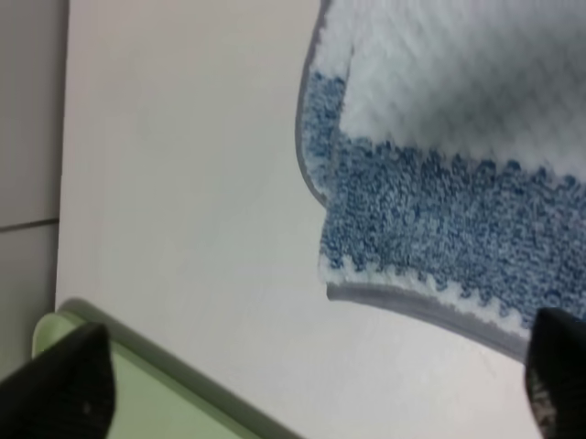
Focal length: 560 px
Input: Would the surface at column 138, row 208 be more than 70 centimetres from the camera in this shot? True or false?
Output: false
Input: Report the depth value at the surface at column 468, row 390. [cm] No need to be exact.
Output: It's 24 centimetres away.
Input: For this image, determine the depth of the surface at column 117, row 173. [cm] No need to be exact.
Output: It's roughly 36 centimetres from the lens.
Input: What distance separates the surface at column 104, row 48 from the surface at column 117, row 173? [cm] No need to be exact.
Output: Straight line: 8 centimetres.
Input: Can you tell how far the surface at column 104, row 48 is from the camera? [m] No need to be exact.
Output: It's roughly 0.35 metres from the lens.
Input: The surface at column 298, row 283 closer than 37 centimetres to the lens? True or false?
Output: true
